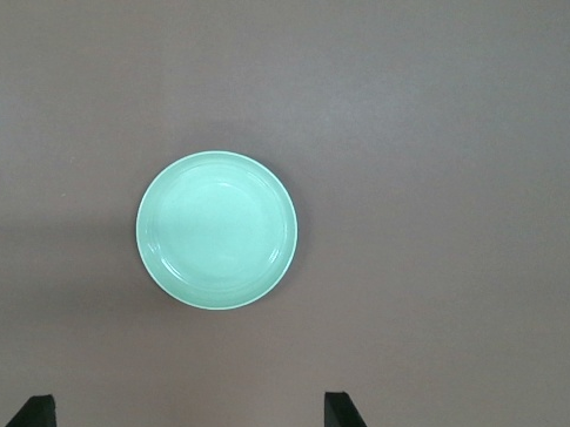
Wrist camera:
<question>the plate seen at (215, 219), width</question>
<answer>roughly 0.198 m</answer>
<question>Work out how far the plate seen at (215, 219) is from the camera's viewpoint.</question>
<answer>roughly 0.576 m</answer>
